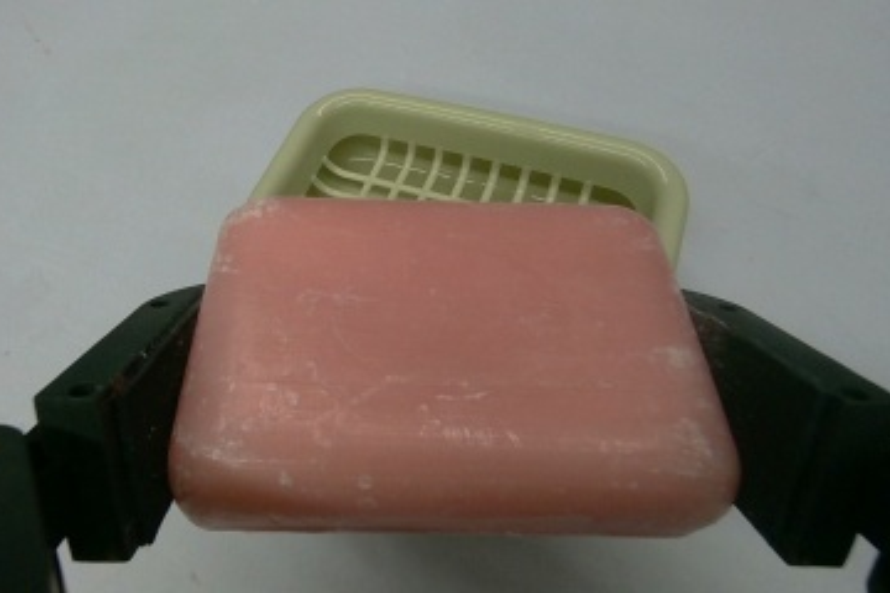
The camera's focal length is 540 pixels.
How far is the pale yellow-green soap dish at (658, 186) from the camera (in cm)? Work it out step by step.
Actual size ≈ 12.1 cm
Opposite edges: (284, 140), (687, 204)
Apparent size = √((687 − 284)² + (204 − 140)²) = 408 px
Depth = focal length × actual size / apparent size = 540 × 12.1 / 408 = 16.0 cm
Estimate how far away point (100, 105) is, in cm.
24.2
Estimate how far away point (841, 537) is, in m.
0.066
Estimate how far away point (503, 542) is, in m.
0.142
